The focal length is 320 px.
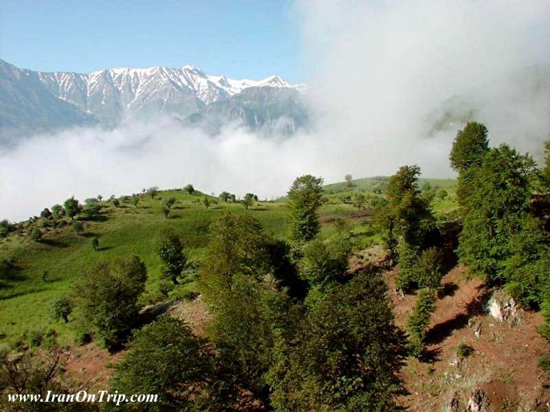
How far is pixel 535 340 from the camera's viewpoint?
2756 cm

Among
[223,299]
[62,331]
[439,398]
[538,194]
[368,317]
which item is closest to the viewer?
[368,317]

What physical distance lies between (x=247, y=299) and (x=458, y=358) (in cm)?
1969

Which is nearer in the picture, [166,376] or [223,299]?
[166,376]

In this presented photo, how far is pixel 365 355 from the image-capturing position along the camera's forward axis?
2116cm

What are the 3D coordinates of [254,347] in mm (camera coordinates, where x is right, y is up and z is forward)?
(-1753, -11868, 26812)

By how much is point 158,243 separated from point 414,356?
47645 mm

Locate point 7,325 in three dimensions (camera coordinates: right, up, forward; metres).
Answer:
(-49.52, -22.24, 59.47)

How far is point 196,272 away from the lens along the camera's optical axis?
210 feet

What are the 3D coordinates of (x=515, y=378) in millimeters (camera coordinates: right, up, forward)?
(18951, -13583, 25297)

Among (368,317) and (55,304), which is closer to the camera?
(368,317)

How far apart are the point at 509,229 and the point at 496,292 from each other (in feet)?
21.9

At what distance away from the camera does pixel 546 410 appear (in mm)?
22750

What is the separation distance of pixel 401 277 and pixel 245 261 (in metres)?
19.5

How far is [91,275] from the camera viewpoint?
46312 millimetres

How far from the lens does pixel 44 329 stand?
178 ft

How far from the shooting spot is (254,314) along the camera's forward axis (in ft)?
93.9

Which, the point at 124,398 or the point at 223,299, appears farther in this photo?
the point at 223,299

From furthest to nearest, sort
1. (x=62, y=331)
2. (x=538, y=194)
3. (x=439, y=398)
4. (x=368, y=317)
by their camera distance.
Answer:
(x=62, y=331), (x=538, y=194), (x=439, y=398), (x=368, y=317)

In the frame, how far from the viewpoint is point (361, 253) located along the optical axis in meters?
50.8

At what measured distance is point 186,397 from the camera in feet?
77.5

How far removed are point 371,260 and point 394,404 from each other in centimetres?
2790

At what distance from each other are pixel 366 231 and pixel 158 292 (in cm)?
4092
